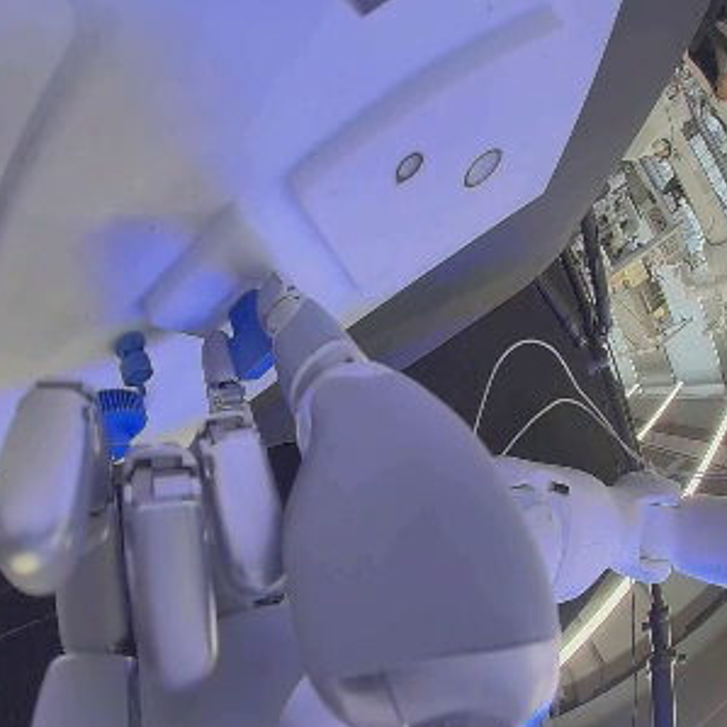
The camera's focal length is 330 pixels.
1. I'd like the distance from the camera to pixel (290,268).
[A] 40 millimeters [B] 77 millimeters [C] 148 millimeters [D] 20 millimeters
C
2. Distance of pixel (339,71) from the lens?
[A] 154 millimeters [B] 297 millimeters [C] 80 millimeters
C
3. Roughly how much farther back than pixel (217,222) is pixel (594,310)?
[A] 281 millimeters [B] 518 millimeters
B
